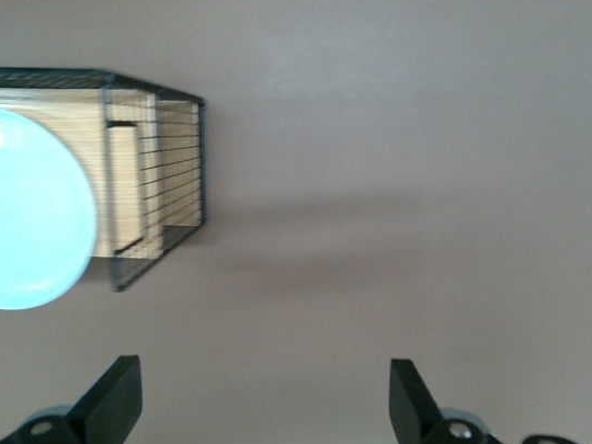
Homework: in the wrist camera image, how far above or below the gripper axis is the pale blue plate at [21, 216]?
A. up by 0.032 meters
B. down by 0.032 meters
A.
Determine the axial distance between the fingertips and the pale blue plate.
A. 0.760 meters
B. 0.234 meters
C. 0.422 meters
B.
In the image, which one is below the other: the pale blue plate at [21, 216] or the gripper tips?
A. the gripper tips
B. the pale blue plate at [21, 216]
A.
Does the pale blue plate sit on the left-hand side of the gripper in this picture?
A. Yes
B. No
A.
